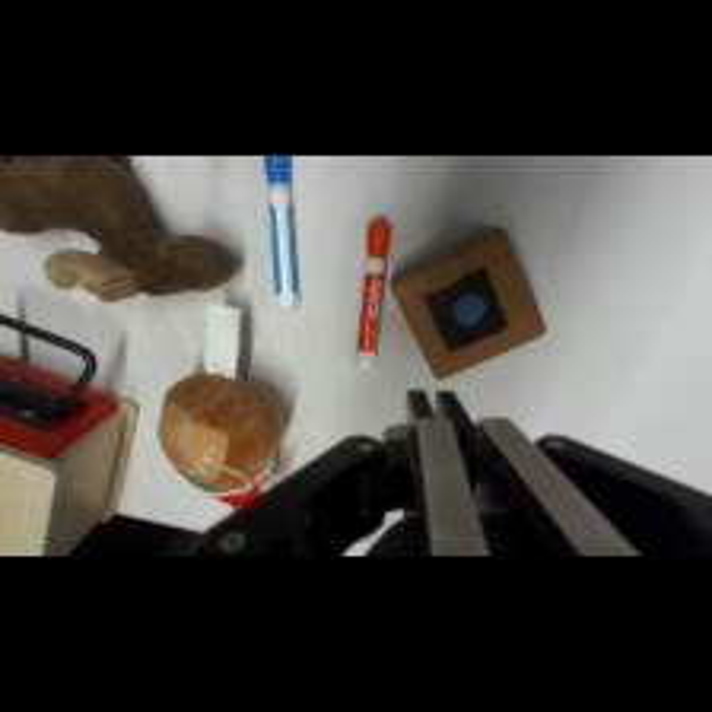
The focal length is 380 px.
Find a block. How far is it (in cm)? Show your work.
Position in the image: (472, 303)
Edges: (415, 330), (523, 276)
Apparent size = sqrt((523 - 415)^2 + (330 - 276)^2) = 121 px
True size ≈ 8.3 cm
Distance from the camera = focal length * true size / apparent size = 380 * 8.3 / 121 = 26.1 cm
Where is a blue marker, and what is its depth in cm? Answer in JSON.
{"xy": [284, 262], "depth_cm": 30.1}
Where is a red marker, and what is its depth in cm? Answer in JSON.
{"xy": [379, 233], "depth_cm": 28.9}
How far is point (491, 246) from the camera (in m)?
0.262
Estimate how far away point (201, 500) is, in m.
0.401
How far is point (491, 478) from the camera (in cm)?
10.0
